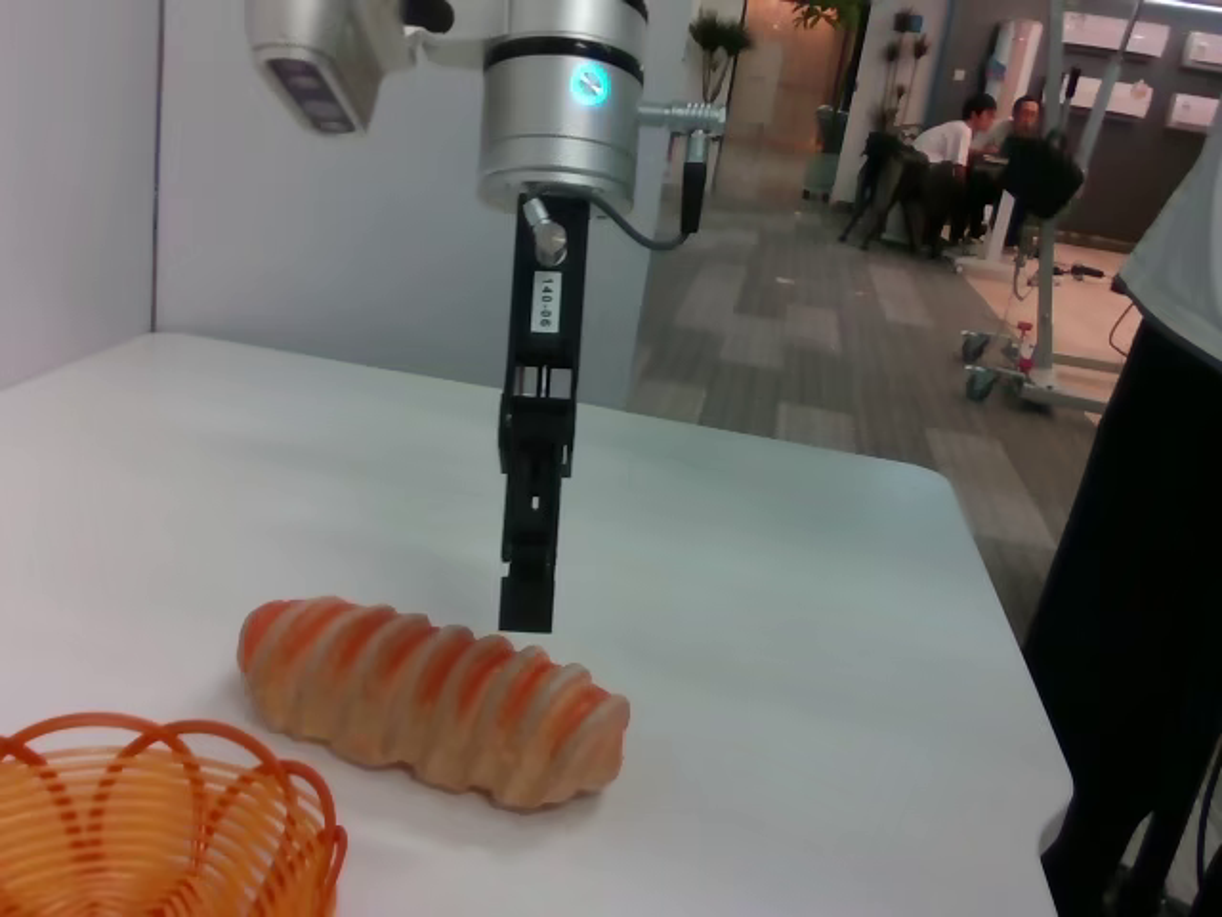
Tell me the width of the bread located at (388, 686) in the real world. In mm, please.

~50 mm

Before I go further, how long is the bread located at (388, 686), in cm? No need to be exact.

~14 cm

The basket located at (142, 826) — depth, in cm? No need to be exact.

~32 cm

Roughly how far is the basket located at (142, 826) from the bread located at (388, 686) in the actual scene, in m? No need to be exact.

~0.09 m

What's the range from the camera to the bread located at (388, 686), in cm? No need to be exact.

~39 cm

